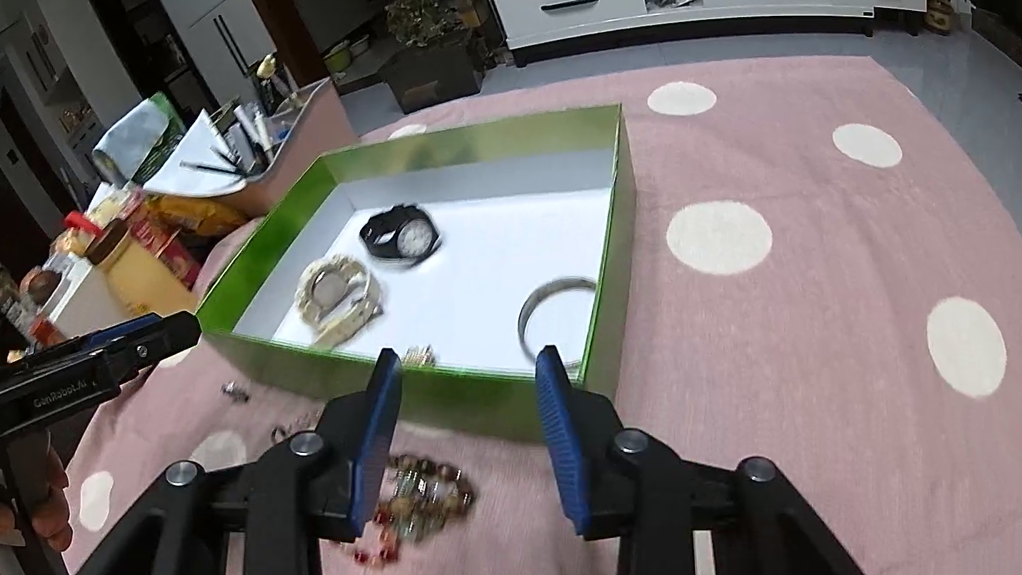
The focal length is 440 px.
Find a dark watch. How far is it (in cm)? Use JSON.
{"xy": [400, 233], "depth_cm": 32.3}
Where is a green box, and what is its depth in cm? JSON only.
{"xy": [496, 403], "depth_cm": 17.4}
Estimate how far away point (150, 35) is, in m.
2.879
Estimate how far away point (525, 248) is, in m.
0.310
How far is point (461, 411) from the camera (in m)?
0.194
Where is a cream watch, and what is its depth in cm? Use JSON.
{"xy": [333, 278], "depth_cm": 32.2}
